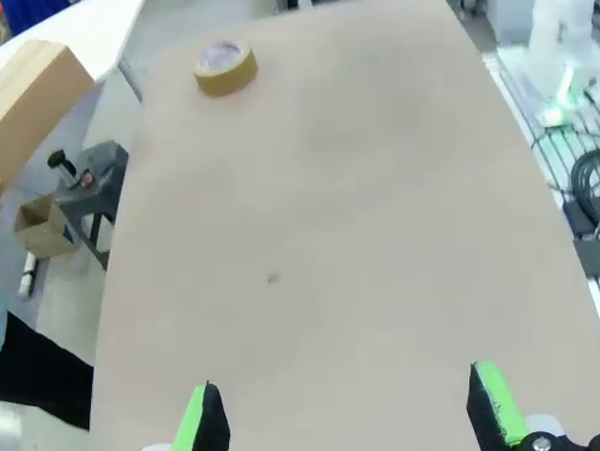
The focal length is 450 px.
Which one's further back, the spot at pixel column 565, row 395 or the spot at pixel column 380, row 1?
Answer: The spot at pixel column 380, row 1
What is the depth value of the spot at pixel column 308, row 378?
Answer: 44.9 centimetres
I need to know which of the spot at pixel column 30, row 437 and the spot at pixel column 508, row 285 is farther from the camera.
Answer: The spot at pixel column 30, row 437
Need depth of the spot at pixel column 69, row 153 from the camera.
Answer: 228.5 centimetres
Could you work out the distance between the spot at pixel column 508, row 285 and the spot at pixel column 565, row 395?
Answer: 13.6 centimetres
Please give distance of the spot at pixel column 69, row 153 from the spot at pixel column 380, row 91.
Answer: 216.4 centimetres
